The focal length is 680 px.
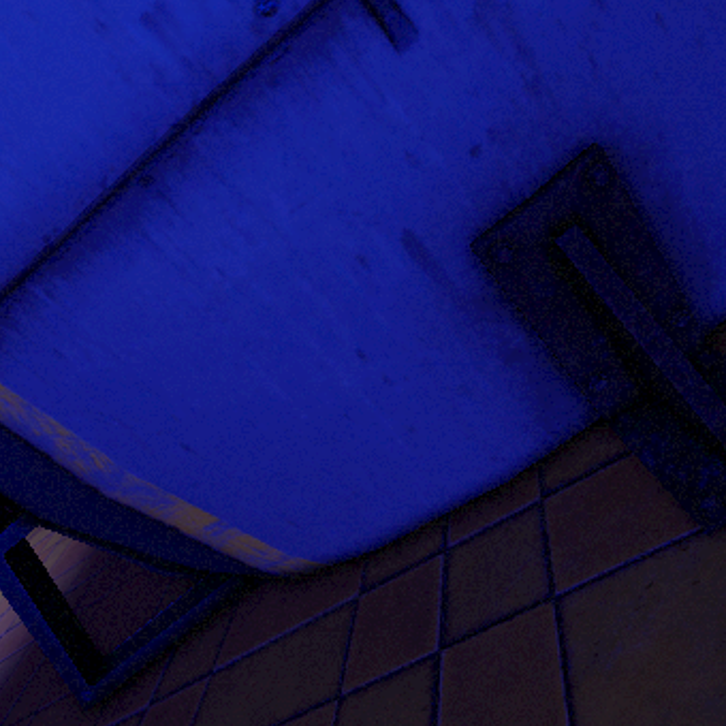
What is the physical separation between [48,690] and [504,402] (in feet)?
12.2

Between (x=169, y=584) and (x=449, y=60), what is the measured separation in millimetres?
3728

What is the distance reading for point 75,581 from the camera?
596 centimetres

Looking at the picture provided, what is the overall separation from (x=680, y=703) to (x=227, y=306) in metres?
1.57

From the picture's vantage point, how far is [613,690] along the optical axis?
1.76m

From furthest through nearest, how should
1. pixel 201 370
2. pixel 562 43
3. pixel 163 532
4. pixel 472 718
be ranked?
pixel 163 532 → pixel 201 370 → pixel 472 718 → pixel 562 43

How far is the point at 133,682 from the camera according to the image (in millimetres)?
3755

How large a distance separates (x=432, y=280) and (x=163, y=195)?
2.66 ft

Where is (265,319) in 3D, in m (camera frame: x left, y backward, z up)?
(0.29, -2.11, 0.14)

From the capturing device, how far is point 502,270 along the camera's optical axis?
2.01m

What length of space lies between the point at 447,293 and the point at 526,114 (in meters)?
0.57

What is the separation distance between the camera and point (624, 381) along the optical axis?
2395 millimetres

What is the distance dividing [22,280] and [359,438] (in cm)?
120

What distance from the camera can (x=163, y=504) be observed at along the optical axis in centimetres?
281

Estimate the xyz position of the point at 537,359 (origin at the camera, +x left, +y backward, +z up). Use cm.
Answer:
(-60, -231, 2)

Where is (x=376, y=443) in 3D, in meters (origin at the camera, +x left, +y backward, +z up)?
(-0.06, -2.47, -0.27)

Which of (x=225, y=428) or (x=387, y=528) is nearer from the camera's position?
(x=225, y=428)

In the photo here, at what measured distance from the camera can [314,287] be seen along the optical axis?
2.04 m

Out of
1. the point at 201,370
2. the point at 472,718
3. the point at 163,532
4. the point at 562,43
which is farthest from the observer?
the point at 163,532

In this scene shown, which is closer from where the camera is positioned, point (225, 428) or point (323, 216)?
point (323, 216)

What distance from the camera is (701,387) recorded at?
1901 millimetres

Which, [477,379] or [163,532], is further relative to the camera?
[163,532]

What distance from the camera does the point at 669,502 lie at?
6.77 ft
